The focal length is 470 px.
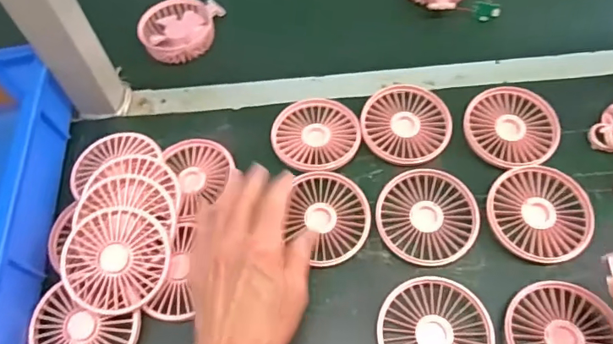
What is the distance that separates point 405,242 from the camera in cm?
42.0

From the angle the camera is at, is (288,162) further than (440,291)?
Yes

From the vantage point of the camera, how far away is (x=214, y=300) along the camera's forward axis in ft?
1.077

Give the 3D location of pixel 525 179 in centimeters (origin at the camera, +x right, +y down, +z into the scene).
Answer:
(20.2, 0.7, 43.6)

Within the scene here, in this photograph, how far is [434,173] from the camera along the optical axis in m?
0.443

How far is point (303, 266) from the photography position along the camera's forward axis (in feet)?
1.223

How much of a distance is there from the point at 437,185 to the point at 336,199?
0.312 feet

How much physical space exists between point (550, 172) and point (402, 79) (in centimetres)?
18.6

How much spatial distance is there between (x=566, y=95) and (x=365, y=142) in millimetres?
222

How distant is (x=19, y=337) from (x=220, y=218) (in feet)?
0.626

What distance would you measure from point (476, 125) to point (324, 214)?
0.177 metres

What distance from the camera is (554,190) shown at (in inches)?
16.95

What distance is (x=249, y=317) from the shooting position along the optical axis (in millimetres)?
318

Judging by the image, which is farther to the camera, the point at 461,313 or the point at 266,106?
the point at 266,106

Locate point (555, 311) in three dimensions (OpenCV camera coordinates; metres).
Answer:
(0.201, 0.113, 0.382)

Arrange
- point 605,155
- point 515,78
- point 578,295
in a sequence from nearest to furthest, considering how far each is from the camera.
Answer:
point 578,295 < point 605,155 < point 515,78

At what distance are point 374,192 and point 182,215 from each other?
0.184 metres

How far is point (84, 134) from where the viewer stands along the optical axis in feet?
1.664

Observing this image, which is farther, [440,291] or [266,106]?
[266,106]

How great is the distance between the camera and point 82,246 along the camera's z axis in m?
0.403

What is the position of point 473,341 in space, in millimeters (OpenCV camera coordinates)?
(133, 135, 377)

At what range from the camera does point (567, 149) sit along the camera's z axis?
466 mm

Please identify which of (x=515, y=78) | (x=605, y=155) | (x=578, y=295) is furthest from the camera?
(x=515, y=78)
